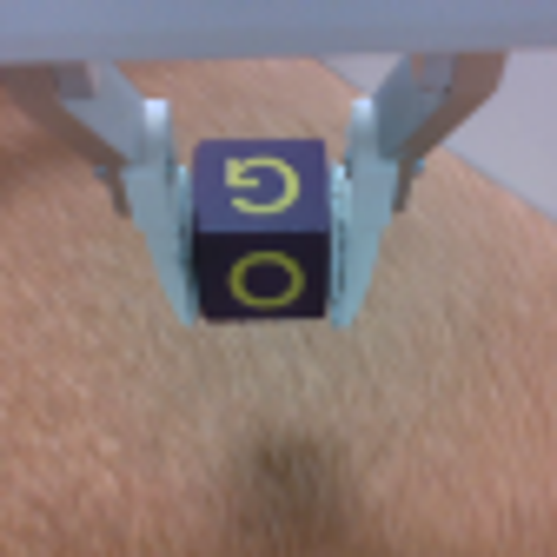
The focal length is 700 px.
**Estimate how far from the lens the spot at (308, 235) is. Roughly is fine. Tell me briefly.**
18 centimetres.

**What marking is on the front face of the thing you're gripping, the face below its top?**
A yellow ring

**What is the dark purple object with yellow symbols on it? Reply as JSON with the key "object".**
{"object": "cube"}

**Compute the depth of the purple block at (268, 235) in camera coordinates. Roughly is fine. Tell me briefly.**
Depth: 18 centimetres.

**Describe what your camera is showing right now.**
Your two pale gripper fingers are holding a dark purple cube with yellow markings. Below it is a blurry tan-brown surface with a dark shadowy patch near the bottom of the view, and a pale grey area shows at the upper right.

